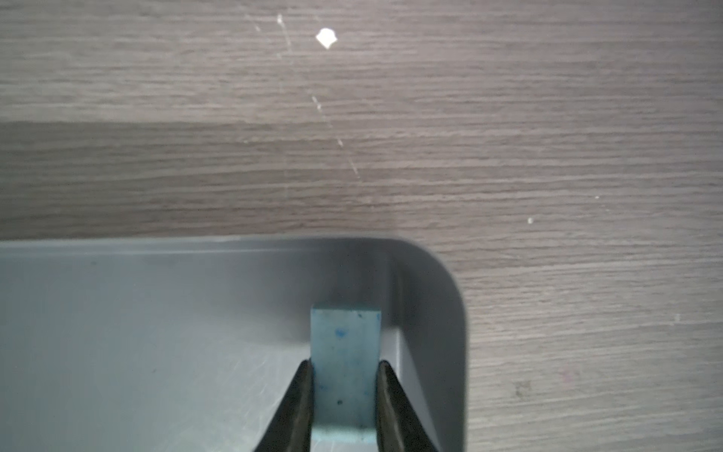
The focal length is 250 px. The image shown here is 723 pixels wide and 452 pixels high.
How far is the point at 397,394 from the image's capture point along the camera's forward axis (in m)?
0.074

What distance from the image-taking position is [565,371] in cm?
12.3

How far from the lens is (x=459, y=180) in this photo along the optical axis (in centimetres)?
11.3

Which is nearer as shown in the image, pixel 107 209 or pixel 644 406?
pixel 107 209

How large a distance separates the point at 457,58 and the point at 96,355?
19.4cm

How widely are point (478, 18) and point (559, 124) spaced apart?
0.187 feet

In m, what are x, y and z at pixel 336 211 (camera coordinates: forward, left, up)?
(0.110, 0.006, 0.006)

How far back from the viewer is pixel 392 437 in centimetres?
6.3

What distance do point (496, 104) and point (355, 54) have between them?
2.57 inches

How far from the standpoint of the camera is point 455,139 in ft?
0.367

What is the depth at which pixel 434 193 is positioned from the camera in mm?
113

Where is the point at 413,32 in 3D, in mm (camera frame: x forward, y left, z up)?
(107, -26, 77)

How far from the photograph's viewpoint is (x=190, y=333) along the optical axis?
0.108 m

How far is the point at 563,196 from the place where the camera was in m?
0.117

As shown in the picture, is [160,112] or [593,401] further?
[593,401]

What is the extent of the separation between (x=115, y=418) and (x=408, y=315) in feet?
0.439

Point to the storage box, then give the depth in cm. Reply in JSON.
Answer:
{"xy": [157, 332], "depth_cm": 10.7}
